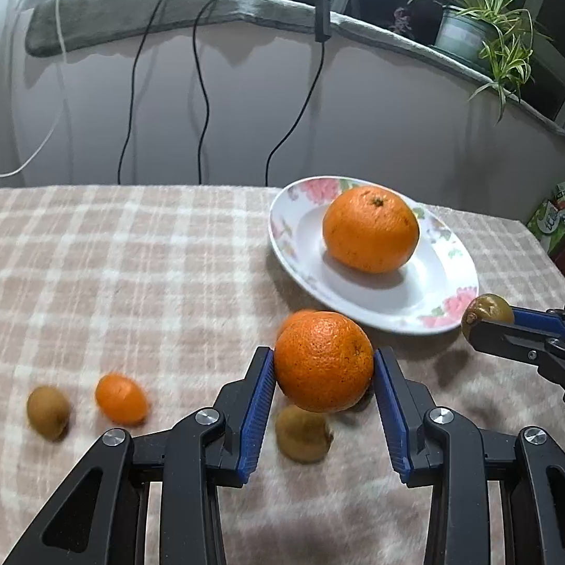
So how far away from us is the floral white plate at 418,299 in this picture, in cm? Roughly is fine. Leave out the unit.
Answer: 24
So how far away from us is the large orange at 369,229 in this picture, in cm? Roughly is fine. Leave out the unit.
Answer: 21
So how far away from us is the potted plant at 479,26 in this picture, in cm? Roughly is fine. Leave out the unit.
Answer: 40
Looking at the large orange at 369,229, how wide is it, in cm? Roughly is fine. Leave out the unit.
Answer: 7
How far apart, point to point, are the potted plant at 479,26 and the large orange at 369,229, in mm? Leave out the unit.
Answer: 523
